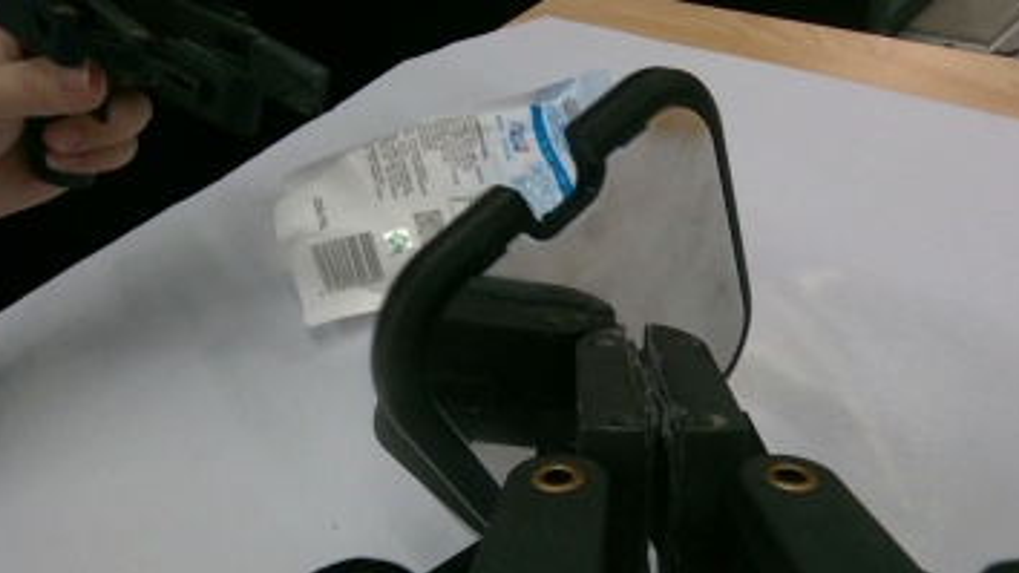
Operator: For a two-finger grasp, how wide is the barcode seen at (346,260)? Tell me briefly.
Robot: The barcode seen at (346,260) is roughly 2.9 cm across.
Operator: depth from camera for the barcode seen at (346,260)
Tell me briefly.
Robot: Along the camera's viewing axis, the barcode seen at (346,260) is 32.3 cm out.
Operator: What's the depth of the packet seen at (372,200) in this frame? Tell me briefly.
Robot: The packet seen at (372,200) is at a depth of 33.1 cm.
